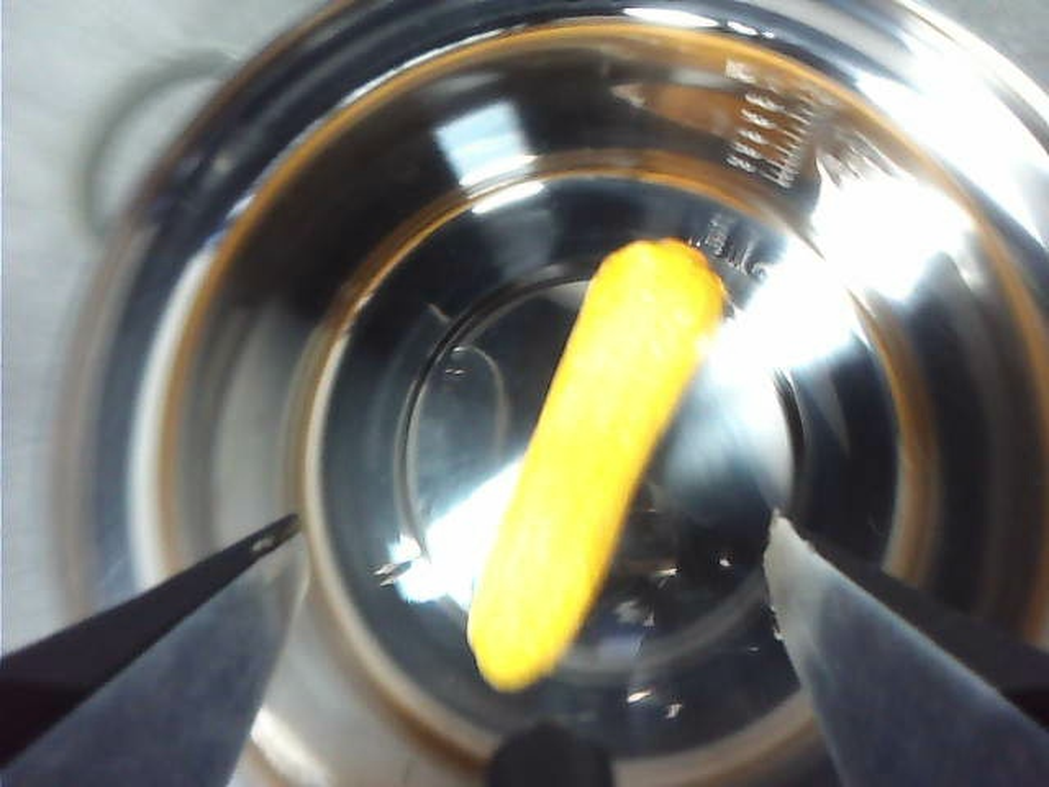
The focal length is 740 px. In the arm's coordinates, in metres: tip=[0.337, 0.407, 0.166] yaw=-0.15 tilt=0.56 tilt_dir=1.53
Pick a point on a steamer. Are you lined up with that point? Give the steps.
Steamer: pixel (195, 330)
Spot straight below the gripper: (552, 533)
Gap right in the image ≈ -0.088 m
Gap up in the image ≈ 0.049 m
Image right, in the arm's axes = (cos(yaw), sin(yaw)) = (cos(-0.15), sin(-0.15)) = (0.989, -0.149)
Image up, in the arm's axes = (-sin(yaw), cos(yaw)) = (0.149, 0.989)
Move = gap right · image right + gap up · image up = -0.088 · (0.989, -0.149) + 0.049 · (0.149, 0.989) = (-0.080, 0.062) m
New position = tip + move = (0.337, 0.407) + (-0.080, 0.062) = (0.257, 0.469) m
Distance to move = √((-0.080)² + 0.062²) = 0.101 m
Lined up (within 0.02 m)? 0.101 ≥ 0.02, so no
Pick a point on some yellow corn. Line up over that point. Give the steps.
Yellow corn: pixel (594, 450)
Spot straight below the gripper: (552, 533)
Gap right in the image ≈ 0.012 m
Gap up in the image ≈ 0.022 m
Image right, in the arm's axes = (cos(yaw), sin(yaw)) = (cos(-0.15), sin(-0.15)) = (0.989, -0.149)
Image up, in the arm's axes = (-sin(yaw), cos(yaw)) = (0.149, 0.989)
Move = gap right · image right + gap up · image up = 0.012 · (0.989, -0.149) + 0.022 · (0.149, 0.989) = (0.015, 0.020) m
New position = tip + move = (0.337, 0.407) + (0.015, 0.020) = (0.352, 0.427) m
Distance to move = √(0.015² + 0.020²) = 0.025 m
Lined up already (within 0.02 m)? 0.025 ≥ 0.02, so no
